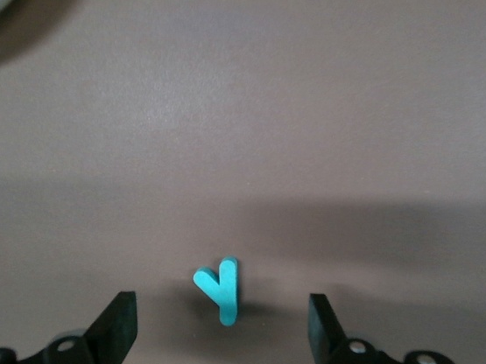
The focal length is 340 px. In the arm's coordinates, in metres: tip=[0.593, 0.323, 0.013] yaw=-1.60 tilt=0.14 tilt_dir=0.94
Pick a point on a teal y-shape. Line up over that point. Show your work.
Teal y-shape: pixel (220, 289)
Going straight down, the gripper lands at: (228, 297)
Offset right in the image ≈ -0.004 m
Offset up in the image ≈ 0.004 m
Image right, in the arm's axes = (cos(yaw), sin(yaw)) = (cos(-1.60), sin(-1.60)) = (-0.029, -1.000)
Image up, in the arm's axes = (-sin(yaw), cos(yaw)) = (1.000, -0.029)
Move = offset right × image right + offset up × image up = -0.004 × (-0.029, -1.000) + 0.004 × (1.000, -0.029) = (0.004, 0.004) m
Target = tip + move = (0.593, 0.323) + (0.004, 0.004) = (0.597, 0.327) m
Length of the move = √(0.004² + 0.004²) = 0.006 m
Lined up to begin with (within 0.02 m)? 0.006 < 0.02, so yes
